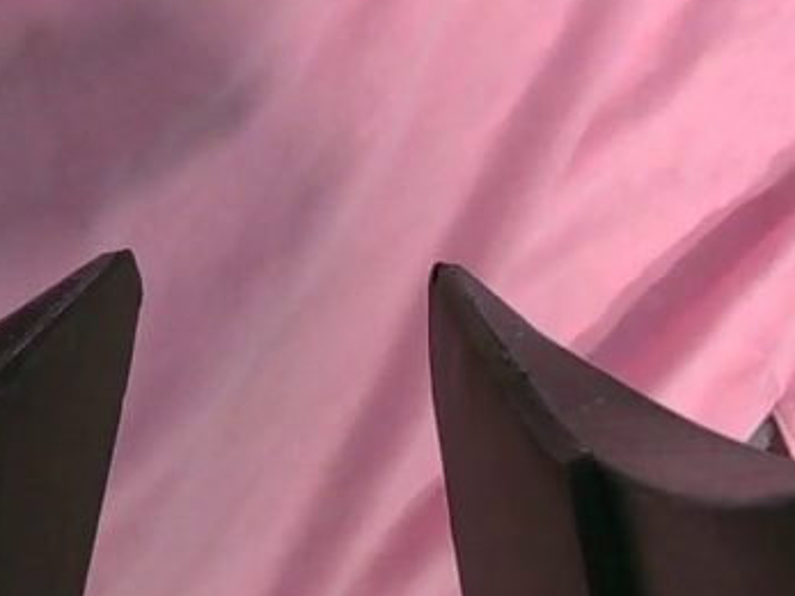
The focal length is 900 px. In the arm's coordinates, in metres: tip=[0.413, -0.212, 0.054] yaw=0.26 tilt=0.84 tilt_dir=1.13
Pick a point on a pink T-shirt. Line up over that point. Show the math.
Pink T-shirt: pixel (276, 30)
Spot straight below the gripper: (176, 220)
Error right in the picture ≈ 0.022 m
Error up in the picture ≈ 0.037 m
Picture right, in the arm's axes = (cos(yaw), sin(yaw)) = (cos(0.26), sin(0.26)) = (0.966, 0.257)
Picture up, in the arm's axes = (-sin(yaw), cos(yaw)) = (-0.257, 0.966)
Move = error right × picture right + error up × picture up = 0.022 × (0.966, 0.257) + 0.037 × (-0.257, 0.966) = (0.012, 0.041) m
New position = tip + move = (0.413, -0.212) + (0.012, 0.041) = (0.425, -0.171) m
Distance to move = √(0.012² + 0.041²) = 0.043 m
Lined up to begin with (within 0.02 m)? 0.043 ≥ 0.02, so no
